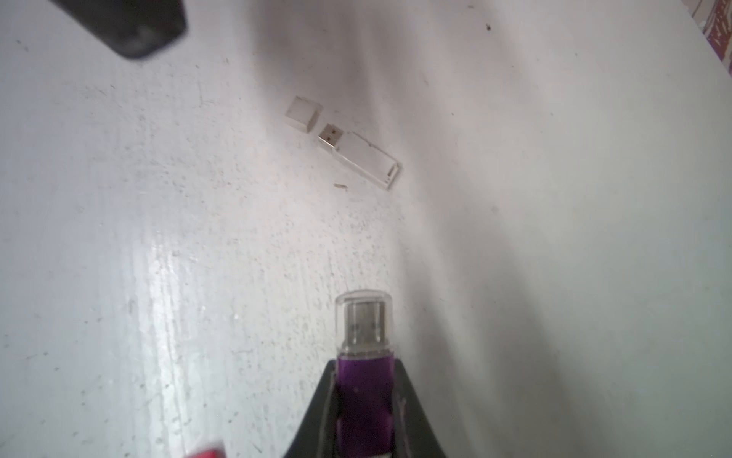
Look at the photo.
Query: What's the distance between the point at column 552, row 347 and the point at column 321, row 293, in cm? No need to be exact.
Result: about 15 centimetres
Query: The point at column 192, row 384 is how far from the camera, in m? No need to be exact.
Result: about 0.13 metres
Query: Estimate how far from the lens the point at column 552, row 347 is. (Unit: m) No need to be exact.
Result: about 0.16 metres
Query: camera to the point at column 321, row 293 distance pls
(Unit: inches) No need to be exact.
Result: about 6 inches
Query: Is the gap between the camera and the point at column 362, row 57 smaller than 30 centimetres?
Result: yes
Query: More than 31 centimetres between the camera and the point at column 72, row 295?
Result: no
